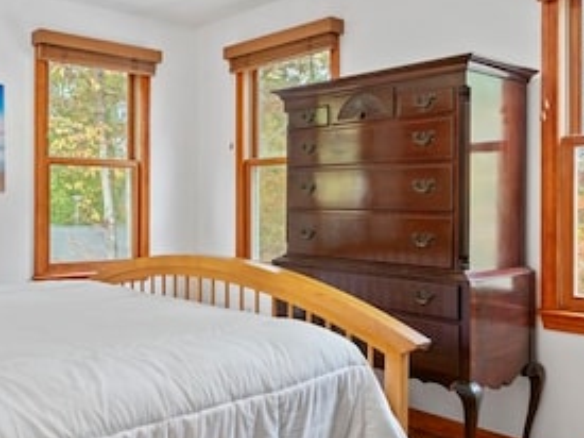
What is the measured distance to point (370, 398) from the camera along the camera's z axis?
1.83 meters

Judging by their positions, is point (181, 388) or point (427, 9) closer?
point (181, 388)

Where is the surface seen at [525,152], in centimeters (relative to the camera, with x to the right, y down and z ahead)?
(102, -31, 319)

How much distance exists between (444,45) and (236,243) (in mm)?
1849

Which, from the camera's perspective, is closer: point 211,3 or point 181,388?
point 181,388

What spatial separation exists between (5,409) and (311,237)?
2260mm

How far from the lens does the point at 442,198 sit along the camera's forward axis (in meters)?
2.79

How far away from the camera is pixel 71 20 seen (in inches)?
157

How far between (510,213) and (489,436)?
1.06m

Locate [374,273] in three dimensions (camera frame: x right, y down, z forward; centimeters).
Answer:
(34, 23, 300)

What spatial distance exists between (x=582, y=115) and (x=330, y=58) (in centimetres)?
141

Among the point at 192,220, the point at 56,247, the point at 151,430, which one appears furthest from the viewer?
the point at 192,220

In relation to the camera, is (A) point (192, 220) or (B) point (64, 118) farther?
(A) point (192, 220)

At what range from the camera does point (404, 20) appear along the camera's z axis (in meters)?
3.60

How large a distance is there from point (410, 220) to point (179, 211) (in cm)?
224

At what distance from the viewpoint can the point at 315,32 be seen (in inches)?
154

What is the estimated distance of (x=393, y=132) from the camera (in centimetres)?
296

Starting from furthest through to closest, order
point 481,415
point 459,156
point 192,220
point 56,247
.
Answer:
point 192,220 > point 56,247 > point 481,415 > point 459,156

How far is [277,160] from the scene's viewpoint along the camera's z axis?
427cm

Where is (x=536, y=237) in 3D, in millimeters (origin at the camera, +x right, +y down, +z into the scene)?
(1052, 75, 3177)

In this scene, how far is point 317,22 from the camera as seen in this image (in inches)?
153

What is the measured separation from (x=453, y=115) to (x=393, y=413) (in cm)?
131

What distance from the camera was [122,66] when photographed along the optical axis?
13.9 feet
